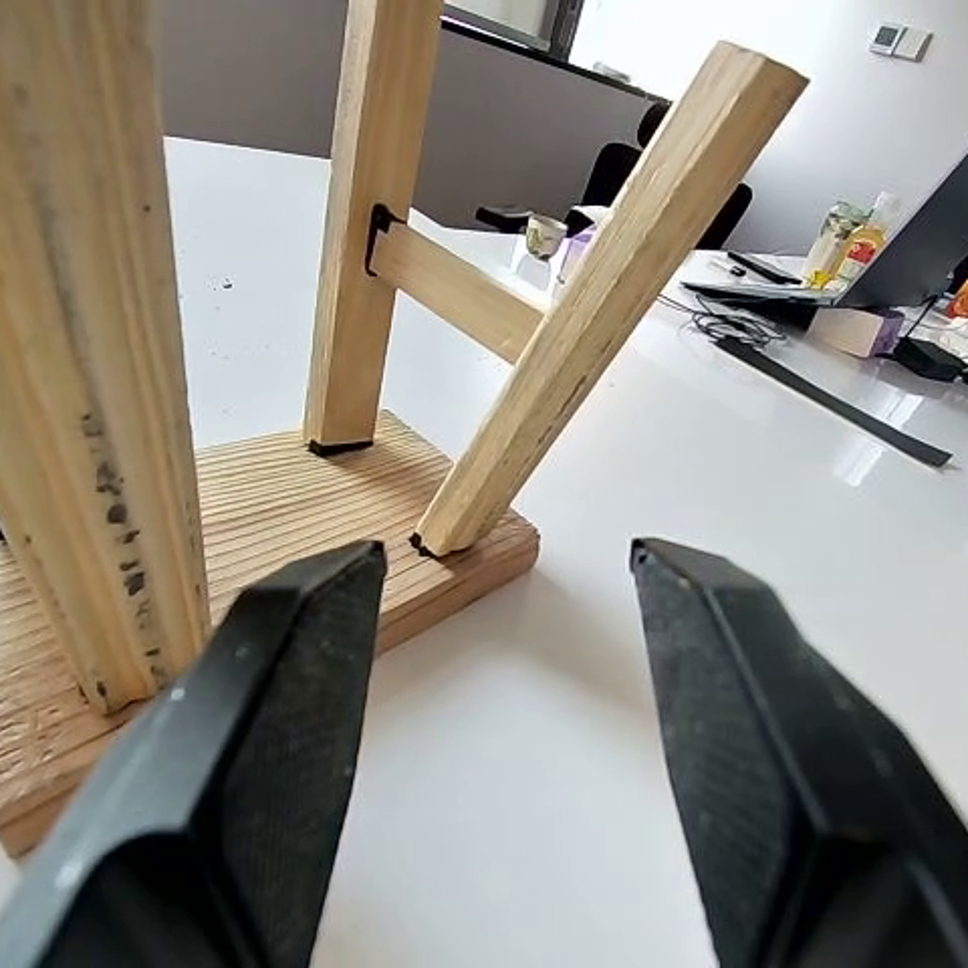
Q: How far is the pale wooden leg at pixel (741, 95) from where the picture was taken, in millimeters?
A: 147mm
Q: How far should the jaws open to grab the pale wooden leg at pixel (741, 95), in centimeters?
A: 2.3cm
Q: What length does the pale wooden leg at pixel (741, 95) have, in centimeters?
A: 18.4cm
